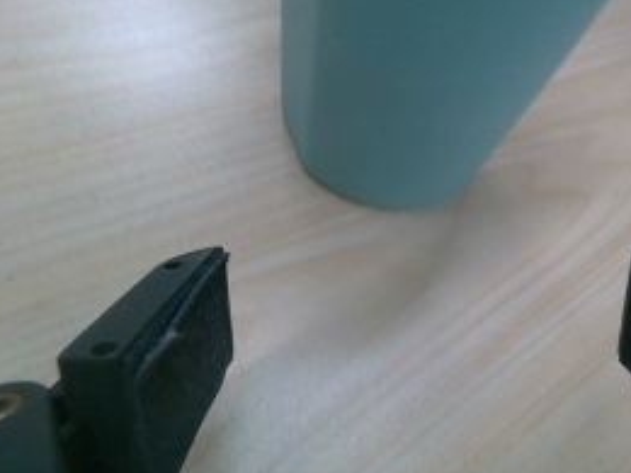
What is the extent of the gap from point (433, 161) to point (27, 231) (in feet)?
0.355

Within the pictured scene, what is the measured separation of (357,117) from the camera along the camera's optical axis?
5.44 inches

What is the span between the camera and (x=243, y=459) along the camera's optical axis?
0.120 m

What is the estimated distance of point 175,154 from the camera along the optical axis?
167mm

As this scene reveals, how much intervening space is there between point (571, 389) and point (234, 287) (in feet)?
0.323

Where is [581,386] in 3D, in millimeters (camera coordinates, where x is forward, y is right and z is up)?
(142, 76, -43)

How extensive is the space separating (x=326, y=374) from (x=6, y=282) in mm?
81

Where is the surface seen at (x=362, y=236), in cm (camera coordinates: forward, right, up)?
(16.1, 1.5, 0.0)

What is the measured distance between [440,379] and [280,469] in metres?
0.047

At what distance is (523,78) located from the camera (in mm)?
122

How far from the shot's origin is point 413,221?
0.549 feet

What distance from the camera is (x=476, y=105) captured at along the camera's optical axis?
12.7 cm

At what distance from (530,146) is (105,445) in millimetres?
182

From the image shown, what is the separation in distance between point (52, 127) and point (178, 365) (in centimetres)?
11.6

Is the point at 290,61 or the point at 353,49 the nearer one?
the point at 353,49

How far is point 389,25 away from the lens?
0.112 metres

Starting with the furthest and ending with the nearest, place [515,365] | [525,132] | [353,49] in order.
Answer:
[525,132] → [515,365] → [353,49]

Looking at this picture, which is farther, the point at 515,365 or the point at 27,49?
the point at 27,49

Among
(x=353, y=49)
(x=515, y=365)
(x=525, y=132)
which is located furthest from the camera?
(x=525, y=132)

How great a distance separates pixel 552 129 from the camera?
0.683 ft

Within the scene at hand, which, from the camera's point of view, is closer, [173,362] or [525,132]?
[173,362]

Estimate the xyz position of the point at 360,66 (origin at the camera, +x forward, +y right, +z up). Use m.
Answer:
(0.125, 0.011, 0.040)

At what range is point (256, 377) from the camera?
131 mm
